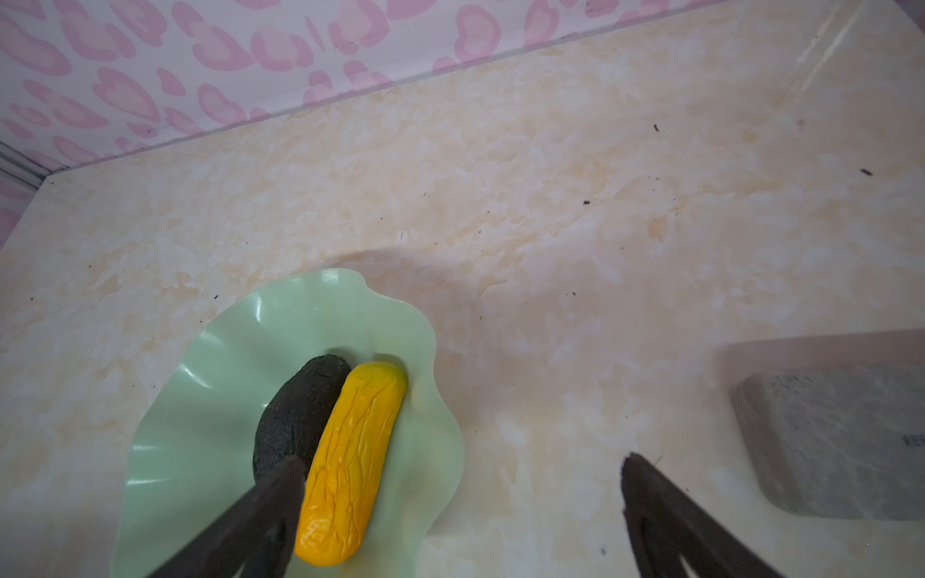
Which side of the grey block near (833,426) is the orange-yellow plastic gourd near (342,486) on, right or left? left
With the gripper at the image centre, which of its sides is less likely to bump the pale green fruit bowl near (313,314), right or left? right
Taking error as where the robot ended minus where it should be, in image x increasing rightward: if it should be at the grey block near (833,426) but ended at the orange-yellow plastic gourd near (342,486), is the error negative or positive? negative
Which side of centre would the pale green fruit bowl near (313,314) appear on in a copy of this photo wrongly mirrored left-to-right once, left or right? right
